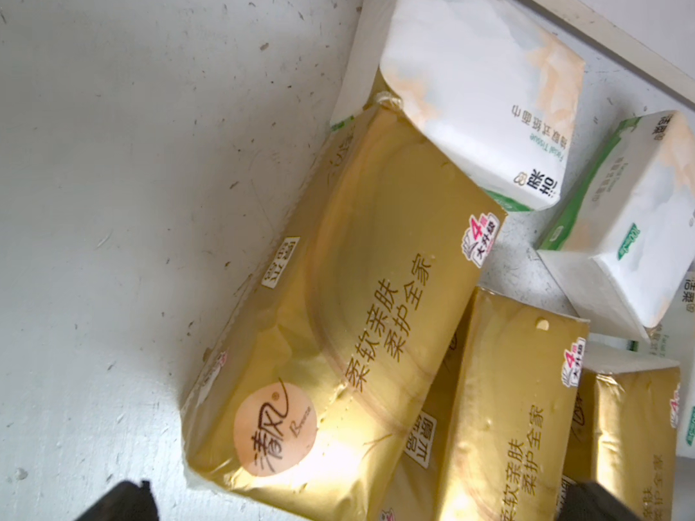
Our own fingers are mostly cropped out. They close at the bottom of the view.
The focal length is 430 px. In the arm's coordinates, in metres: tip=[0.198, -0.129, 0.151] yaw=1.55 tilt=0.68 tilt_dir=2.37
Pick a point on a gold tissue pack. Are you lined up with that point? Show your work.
Gold tissue pack: at (307, 394)
Going straight down, the gripper lands at: (267, 410)
Error right in the image: about 0.015 m
Error up in the image: about 0.004 m
Image right, in the arm's axes = (cos(yaw), sin(yaw)) = (cos(1.55), sin(1.55)) = (0.021, 1.000)
Image up, in the arm's axes = (-sin(yaw), cos(yaw)) = (-1.000, 0.021)
Move = error right * image right + error up * image up = 0.015 * (0.021, 1.000) + 0.004 * (-1.000, 0.021) = (-0.004, 0.015) m
New position = tip + move = (0.198, -0.129) + (-0.004, 0.015) = (0.194, -0.114) m
Length of the move = sqrt((-0.004)^2 + 0.015^2) = 0.016 m
Lined up (within 0.02 m)? 0.016 < 0.02, so yes
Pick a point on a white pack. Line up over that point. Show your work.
White pack: at (625, 238)
Going straight down, the gripper lands at: (267, 410)
Error right in the image: about 0.240 m
Error up in the image: about 0.065 m
Image right, in the arm's axes = (cos(yaw), sin(yaw)) = (cos(1.55), sin(1.55)) = (0.021, 1.000)
Image up, in the arm's axes = (-sin(yaw), cos(yaw)) = (-1.000, 0.021)
Move = error right * image right + error up * image up = 0.240 * (0.021, 1.000) + 0.065 * (-1.000, 0.021) = (-0.060, 0.241) m
New position = tip + move = (0.198, -0.129) + (-0.060, 0.241) = (0.138, 0.112) m
Length of the move = sqrt((-0.060)^2 + 0.241^2) = 0.248 m
Lined up before the move (within 0.02 m)? 0.248 >= 0.02, so no
